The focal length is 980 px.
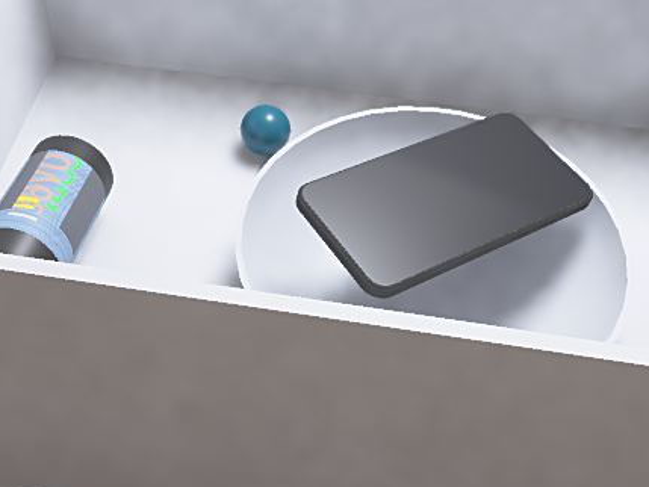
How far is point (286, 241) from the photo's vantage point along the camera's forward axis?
51.3 centimetres

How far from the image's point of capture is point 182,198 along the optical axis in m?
0.553

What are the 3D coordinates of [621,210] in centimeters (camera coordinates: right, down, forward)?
(16.8, -1.9, 56.5)

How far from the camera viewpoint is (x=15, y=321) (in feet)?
1.076

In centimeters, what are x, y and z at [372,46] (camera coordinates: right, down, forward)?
(2.9, -11.8, 58.8)

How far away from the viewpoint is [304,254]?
0.518m

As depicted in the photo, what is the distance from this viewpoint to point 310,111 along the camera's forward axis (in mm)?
605

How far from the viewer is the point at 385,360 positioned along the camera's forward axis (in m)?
0.315

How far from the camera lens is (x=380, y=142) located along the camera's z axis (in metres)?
0.544

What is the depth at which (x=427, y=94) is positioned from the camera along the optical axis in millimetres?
611

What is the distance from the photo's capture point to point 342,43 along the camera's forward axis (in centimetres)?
58.9
